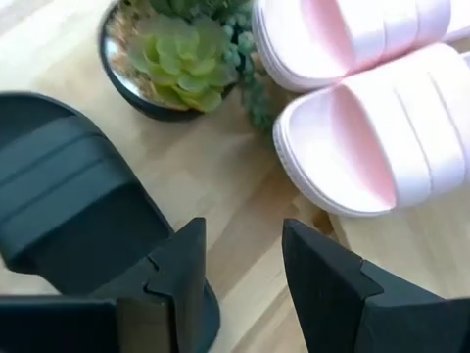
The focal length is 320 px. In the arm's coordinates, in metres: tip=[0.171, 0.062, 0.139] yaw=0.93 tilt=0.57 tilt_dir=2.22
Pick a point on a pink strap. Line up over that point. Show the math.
Pink strap: at (366, 84)
Spot straight below the gripper: (200, 238)
Gap right in the image: about 0.102 m
Gap up in the image: about 0.101 m
Image right, in the arm's axes = (cos(yaw), sin(yaw)) = (cos(0.93), sin(0.93)) = (0.598, 0.802)
Image up, in the arm's axes = (-sin(yaw), cos(yaw)) = (-0.802, 0.598)
Move = gap right * image right + gap up * image up = 0.102 * (0.598, 0.802) + 0.101 * (-0.802, 0.598) = (-0.020, 0.142) m
Target = tip + move = (0.171, 0.062) + (-0.020, 0.142) = (0.151, 0.204) m
Length of the move = sqrt((-0.020)^2 + 0.142^2) = 0.143 m
Lined up already (within 0.02 m)? 0.143 >= 0.02, so no
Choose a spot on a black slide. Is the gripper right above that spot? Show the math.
Black slide: at (28, 143)
Spot straight below the gripper: (200, 238)
Gap right in the image: about -0.118 m
Gap up in the image: about 0.060 m
Image right, in the arm's axes = (cos(yaw), sin(yaw)) = (cos(0.93), sin(0.93)) = (0.598, 0.802)
Image up, in the arm's axes = (-sin(yaw), cos(yaw)) = (-0.802, 0.598)
Move = gap right * image right + gap up * image up = -0.118 * (0.598, 0.802) + 0.060 * (-0.802, 0.598) = (-0.119, -0.059) m
Target = tip + move = (0.171, 0.062) + (-0.119, -0.059) = (0.052, 0.003) m
Length of the move = sqrt((-0.119)^2 + (-0.059)^2) = 0.133 m
Lined up (within 0.02 m)? 0.133 >= 0.02, so no
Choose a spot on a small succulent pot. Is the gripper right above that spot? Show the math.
Small succulent pot: at (155, 91)
Spot straight below the gripper: (200, 238)
Gap right in the image: about -0.038 m
Gap up in the image: about 0.089 m
Image right, in the arm's axes = (cos(yaw), sin(yaw)) = (cos(0.93), sin(0.93)) = (0.598, 0.802)
Image up, in the arm's axes = (-sin(yaw), cos(yaw)) = (-0.802, 0.598)
Move = gap right * image right + gap up * image up = -0.038 * (0.598, 0.802) + 0.089 * (-0.802, 0.598) = (-0.094, 0.023) m
Target = tip + move = (0.171, 0.062) + (-0.094, 0.023) = (0.077, 0.085) m
Length of the move = sqrt((-0.094)^2 + 0.023^2) = 0.097 m
Lined up (within 0.02 m)? 0.097 >= 0.02, so no
